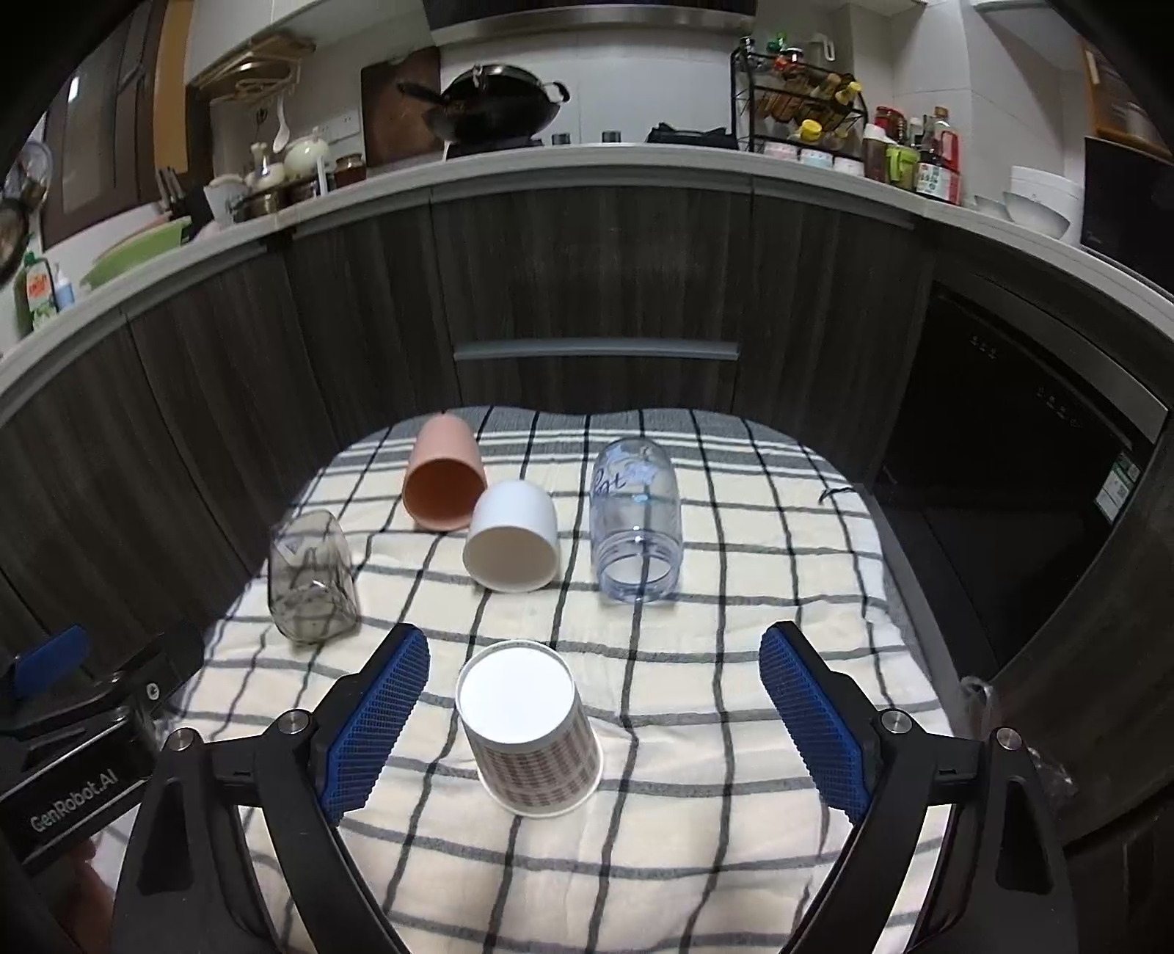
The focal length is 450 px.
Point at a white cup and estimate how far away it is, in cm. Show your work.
Position in the image: (511, 544)
Edge pixels: (511, 481), (511, 592)
Size in pixels = 592 - 481 = 111 px
Actual size ~ 8.2 cm
Distance = focal length * actual size / size in pixels = 450 * 8.2 / 111 = 33.2 cm
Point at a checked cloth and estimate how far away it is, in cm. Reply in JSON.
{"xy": [706, 839], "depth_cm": 18.9}
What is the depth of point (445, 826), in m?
0.20
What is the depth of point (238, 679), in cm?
25.3
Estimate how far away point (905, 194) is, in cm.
54.8
